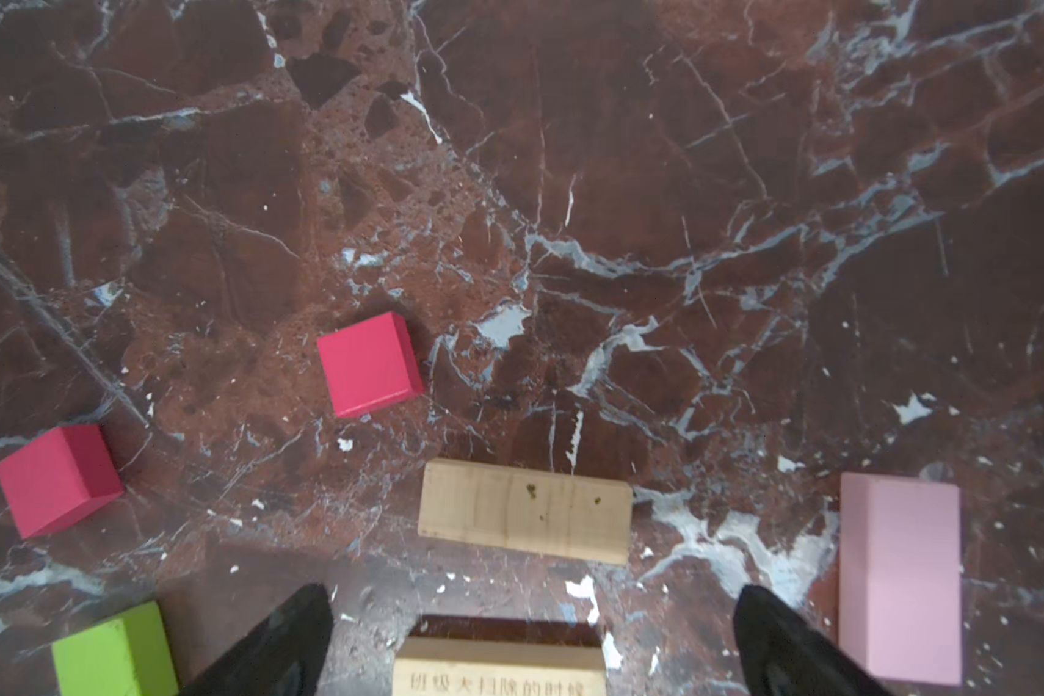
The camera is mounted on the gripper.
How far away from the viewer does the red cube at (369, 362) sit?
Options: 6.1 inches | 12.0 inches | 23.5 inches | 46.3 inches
6.1 inches

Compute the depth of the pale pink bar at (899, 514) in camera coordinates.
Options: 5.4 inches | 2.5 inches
5.4 inches

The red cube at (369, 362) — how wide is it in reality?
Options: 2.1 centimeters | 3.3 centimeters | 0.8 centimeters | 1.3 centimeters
3.3 centimeters

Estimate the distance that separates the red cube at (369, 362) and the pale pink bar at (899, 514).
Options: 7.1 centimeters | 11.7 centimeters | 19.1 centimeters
19.1 centimeters

